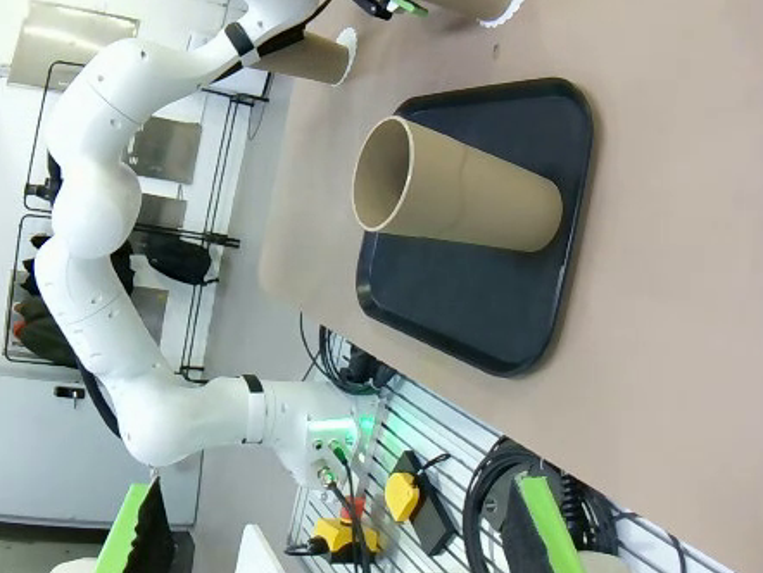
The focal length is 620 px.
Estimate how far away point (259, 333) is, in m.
3.515
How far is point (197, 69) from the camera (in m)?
0.751
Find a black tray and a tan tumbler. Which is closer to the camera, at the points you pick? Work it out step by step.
Black tray: pixel (484, 304), depth: about 57.0 cm
Tan tumbler: pixel (423, 183), depth: about 41.4 cm
Compare the depths: 41.4 < 57.0
Answer: tan tumbler
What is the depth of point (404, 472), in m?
0.870
